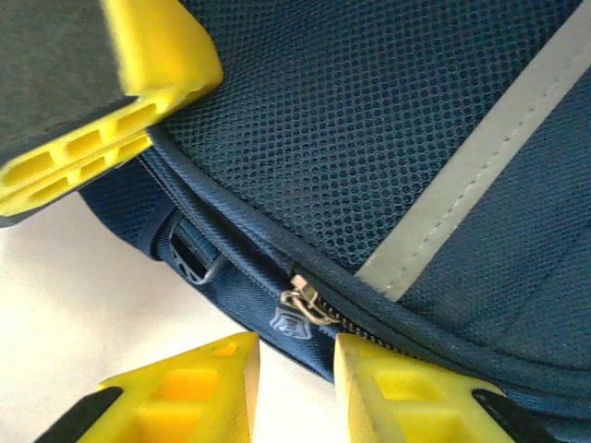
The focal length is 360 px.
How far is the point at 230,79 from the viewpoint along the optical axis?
98mm

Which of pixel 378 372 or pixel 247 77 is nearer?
pixel 378 372

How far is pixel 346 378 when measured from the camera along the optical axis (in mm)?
77

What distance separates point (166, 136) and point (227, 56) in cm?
2.8

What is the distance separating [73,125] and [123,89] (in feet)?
0.037

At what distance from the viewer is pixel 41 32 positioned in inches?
2.42

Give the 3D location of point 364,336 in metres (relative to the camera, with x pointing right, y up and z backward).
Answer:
(0.017, -0.027, -0.086)

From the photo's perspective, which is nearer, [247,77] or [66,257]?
[247,77]

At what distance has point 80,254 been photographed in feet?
0.770

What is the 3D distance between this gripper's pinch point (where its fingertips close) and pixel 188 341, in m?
0.141

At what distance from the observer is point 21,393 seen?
232 millimetres

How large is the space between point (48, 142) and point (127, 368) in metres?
0.197

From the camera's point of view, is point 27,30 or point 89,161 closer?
point 27,30

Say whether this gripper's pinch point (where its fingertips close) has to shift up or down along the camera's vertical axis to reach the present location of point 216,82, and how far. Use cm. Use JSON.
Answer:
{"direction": "up", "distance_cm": 7.0}

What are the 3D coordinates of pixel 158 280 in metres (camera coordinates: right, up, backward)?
(-0.083, -0.036, -0.222)

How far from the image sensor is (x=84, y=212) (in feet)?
0.780

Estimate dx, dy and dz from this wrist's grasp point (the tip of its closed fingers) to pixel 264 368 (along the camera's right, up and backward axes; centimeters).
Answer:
(-1.8, -4.9, -11.0)

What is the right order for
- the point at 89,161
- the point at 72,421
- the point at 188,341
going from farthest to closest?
the point at 188,341
the point at 89,161
the point at 72,421

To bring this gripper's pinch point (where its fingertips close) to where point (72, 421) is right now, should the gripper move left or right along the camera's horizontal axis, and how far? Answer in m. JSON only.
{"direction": "left", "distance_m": 0.035}

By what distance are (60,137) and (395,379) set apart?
7.7 centimetres

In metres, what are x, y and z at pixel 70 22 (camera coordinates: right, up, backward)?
(-0.040, 0.036, -0.064)

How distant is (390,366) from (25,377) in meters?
0.262

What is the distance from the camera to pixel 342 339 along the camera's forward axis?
0.086 metres

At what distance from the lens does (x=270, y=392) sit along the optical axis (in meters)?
0.201

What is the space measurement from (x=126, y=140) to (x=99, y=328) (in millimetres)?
183

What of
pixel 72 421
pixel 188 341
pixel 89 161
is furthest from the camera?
pixel 188 341

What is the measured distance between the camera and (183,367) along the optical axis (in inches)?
2.83
